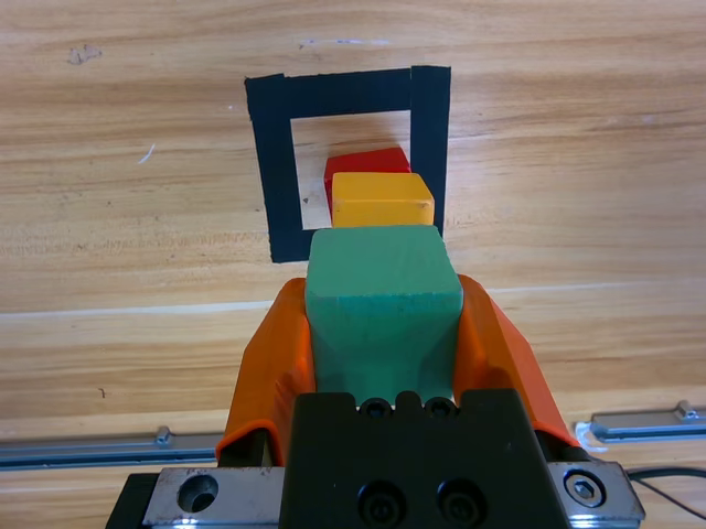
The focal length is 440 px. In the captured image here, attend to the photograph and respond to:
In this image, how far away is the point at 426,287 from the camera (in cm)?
11.1

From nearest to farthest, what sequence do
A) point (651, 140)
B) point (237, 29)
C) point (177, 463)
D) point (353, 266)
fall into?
1. point (353, 266)
2. point (237, 29)
3. point (651, 140)
4. point (177, 463)

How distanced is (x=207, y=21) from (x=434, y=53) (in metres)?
0.109

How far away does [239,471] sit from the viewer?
7.4cm

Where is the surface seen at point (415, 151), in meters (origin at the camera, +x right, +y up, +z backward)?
(0.034, 0.062, -0.233)

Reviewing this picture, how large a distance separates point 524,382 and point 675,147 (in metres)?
0.219

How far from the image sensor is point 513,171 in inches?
9.38

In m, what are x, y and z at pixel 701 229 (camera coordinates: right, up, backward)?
(0.208, 0.023, -0.255)

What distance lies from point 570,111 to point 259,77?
0.526ft

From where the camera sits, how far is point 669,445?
339 mm

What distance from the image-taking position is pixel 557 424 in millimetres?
84

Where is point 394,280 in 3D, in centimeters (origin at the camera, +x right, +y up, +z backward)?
(1.1, -0.3, -11.3)

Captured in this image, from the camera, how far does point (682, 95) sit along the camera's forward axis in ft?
0.723

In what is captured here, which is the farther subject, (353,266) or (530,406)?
(353,266)

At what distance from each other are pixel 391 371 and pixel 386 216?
64 mm

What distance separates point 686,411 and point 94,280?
42.0 cm

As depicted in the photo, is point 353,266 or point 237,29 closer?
point 353,266

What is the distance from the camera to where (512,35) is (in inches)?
8.15

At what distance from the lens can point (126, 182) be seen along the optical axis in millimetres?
239

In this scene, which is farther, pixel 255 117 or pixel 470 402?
pixel 255 117

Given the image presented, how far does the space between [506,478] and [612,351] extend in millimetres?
283

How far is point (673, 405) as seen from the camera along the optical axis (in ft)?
1.054

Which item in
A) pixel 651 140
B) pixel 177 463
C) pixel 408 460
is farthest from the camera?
pixel 177 463
